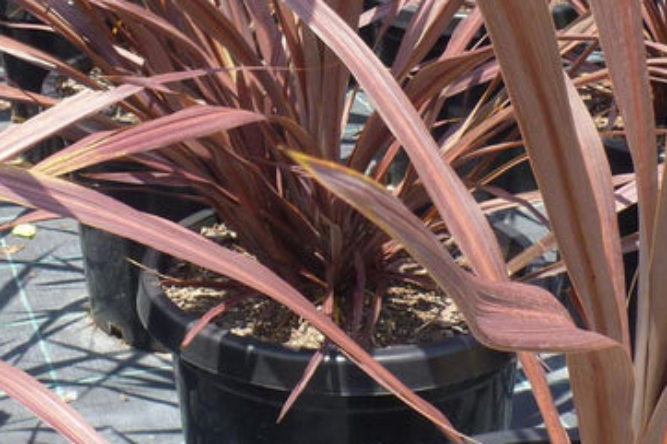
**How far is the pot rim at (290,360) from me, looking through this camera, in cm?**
127.5 cm

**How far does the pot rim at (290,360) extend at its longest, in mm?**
292 mm

